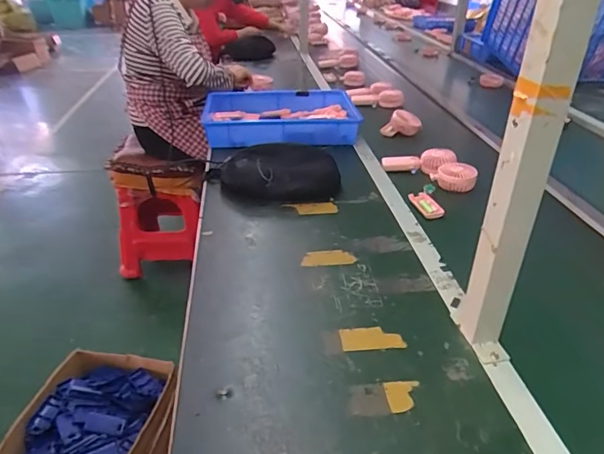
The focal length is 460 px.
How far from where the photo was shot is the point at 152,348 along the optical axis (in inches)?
62.51

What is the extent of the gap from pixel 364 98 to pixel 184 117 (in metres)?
0.65

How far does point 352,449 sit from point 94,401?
864 millimetres

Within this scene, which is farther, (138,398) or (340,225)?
(138,398)

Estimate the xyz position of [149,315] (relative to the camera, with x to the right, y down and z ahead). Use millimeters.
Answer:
(-548, 317, 1641)

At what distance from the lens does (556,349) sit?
77.6 cm

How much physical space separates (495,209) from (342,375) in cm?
28.3

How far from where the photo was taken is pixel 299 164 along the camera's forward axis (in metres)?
1.00

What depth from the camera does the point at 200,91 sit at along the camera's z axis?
151.9cm

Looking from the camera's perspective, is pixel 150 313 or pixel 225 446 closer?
pixel 225 446

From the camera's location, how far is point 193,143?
161.2cm

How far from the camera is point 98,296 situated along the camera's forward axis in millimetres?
1766

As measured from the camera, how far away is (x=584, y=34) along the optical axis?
0.44 meters

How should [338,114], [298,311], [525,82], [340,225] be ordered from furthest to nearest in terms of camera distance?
[338,114]
[340,225]
[298,311]
[525,82]

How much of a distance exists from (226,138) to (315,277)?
0.62 m

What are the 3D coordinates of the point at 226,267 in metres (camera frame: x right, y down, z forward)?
(-0.130, 0.069, 0.784)

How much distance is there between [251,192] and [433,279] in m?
0.43

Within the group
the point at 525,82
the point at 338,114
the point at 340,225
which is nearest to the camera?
the point at 525,82

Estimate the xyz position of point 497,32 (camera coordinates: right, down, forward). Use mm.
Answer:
(968, -964, 2262)

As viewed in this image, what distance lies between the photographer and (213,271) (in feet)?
2.55

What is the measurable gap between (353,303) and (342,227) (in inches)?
9.43

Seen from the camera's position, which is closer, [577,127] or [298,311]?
[298,311]

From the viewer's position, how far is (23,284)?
1838 mm
